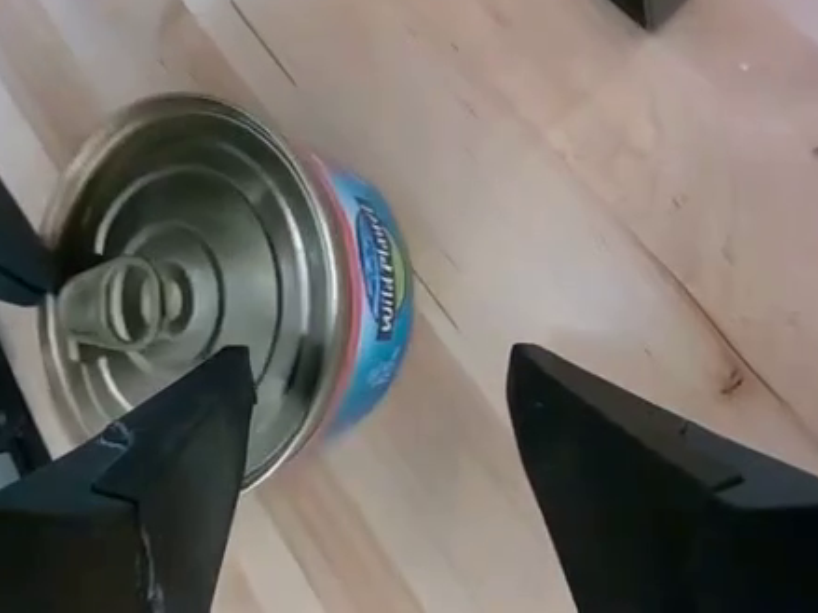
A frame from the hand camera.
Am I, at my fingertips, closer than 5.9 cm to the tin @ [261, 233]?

Yes

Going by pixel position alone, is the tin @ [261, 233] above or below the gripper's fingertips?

Above

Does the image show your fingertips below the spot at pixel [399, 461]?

No

